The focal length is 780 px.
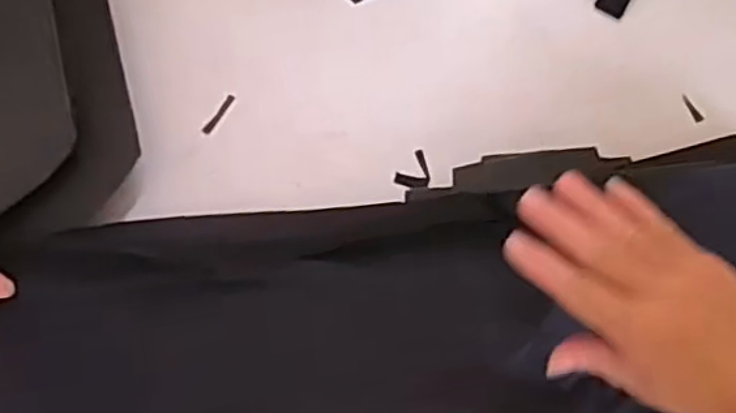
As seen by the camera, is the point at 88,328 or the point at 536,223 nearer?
the point at 536,223

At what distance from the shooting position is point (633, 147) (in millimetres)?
510

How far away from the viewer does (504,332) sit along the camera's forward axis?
46.5 centimetres

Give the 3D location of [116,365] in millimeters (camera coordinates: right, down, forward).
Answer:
(-152, 98, 498)

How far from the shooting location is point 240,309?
49.6 cm

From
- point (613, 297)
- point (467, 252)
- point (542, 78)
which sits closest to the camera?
point (613, 297)

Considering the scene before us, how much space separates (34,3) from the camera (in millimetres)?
526

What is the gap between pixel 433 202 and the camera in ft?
1.573

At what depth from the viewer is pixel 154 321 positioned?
0.498 metres

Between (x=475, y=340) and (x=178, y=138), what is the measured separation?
9.16 inches

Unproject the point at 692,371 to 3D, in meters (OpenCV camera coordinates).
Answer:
(0.164, 0.084, 0.375)

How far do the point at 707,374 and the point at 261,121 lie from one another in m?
0.324

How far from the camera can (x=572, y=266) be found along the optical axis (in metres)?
0.402

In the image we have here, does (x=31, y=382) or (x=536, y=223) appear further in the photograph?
(x=31, y=382)

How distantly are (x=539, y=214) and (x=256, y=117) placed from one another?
21.6 centimetres

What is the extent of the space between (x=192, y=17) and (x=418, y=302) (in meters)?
0.242

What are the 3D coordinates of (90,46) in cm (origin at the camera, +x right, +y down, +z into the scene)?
(-17.2, -10.0, 52.8)

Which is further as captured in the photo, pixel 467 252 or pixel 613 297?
pixel 467 252

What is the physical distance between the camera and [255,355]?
492 mm

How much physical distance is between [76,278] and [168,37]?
0.166 m

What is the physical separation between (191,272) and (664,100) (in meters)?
0.330

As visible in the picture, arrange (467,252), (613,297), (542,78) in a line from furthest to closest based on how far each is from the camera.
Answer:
(542,78) > (467,252) > (613,297)

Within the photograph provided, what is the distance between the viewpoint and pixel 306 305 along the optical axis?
19.33 inches
